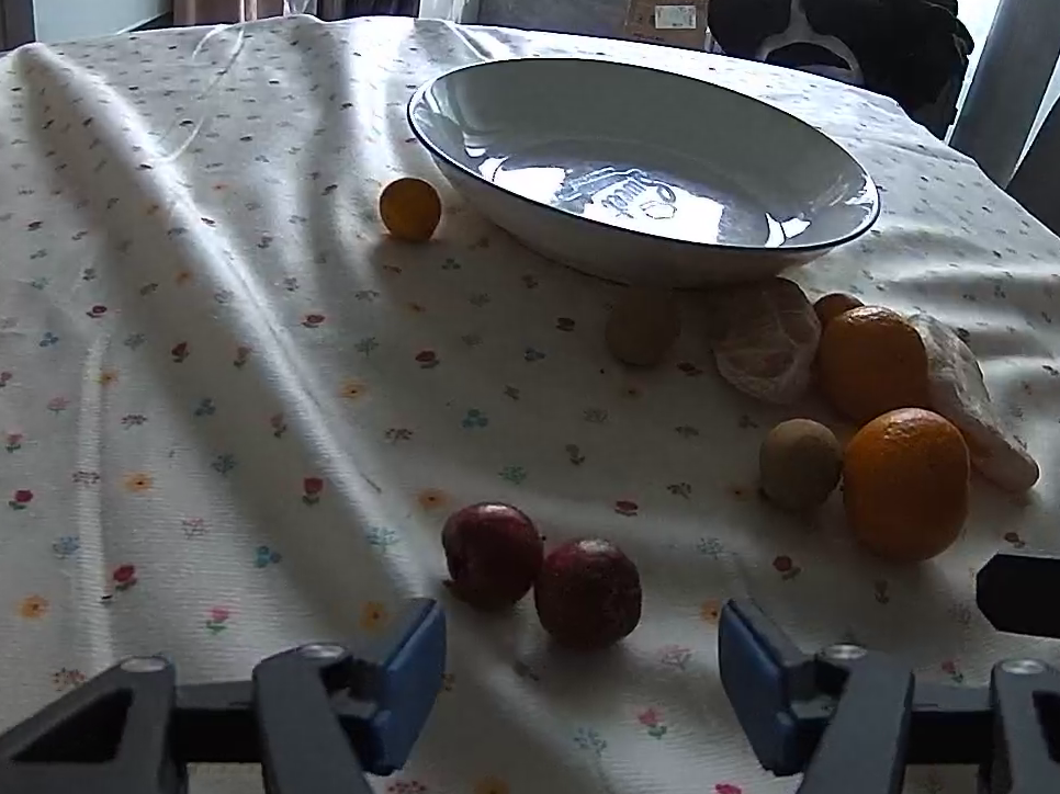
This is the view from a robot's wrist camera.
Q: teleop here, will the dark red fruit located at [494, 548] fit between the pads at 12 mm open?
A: No.
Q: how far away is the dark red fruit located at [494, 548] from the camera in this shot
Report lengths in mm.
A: About 186 mm.
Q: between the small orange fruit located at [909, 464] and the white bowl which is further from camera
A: The white bowl.
